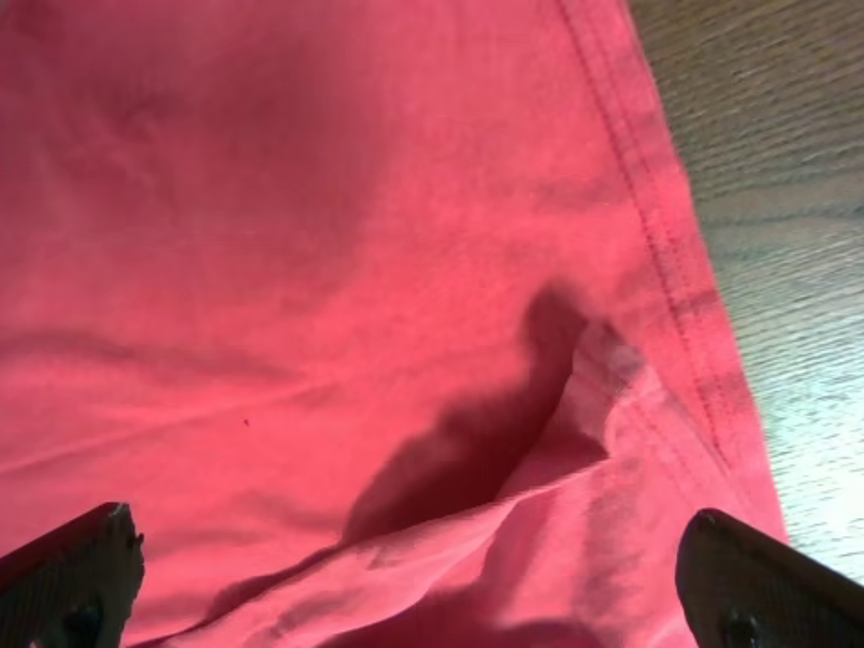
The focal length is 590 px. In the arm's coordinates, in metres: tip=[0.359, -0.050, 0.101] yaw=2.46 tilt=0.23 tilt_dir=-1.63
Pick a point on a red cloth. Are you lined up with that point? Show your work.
Red cloth: pixel (247, 231)
Going straight down, the gripper lands at: (454, 348)
Error right in the picture ≈ -0.072 m
Error up in the picture ≈ 0.038 m
Picture right, in the arm's axes = (cos(yaw), sin(yaw)) = (cos(2.46), sin(2.46)) = (-0.777, 0.630)
Picture up, in the arm's axes = (-sin(yaw), cos(yaw)) = (-0.630, -0.777)
Move = error right × picture right + error up × picture up = -0.072 × (-0.777, 0.630) + 0.038 × (-0.630, -0.777) = (0.032, -0.075) m
New position = tip + move = (0.359, -0.050) + (0.032, -0.075) = (0.391, -0.125) m
Length of the move = √(0.032² + (-0.075)²) = 0.082 m
Lined up (within 0.02 m)? 0.082 ≥ 0.02, so no
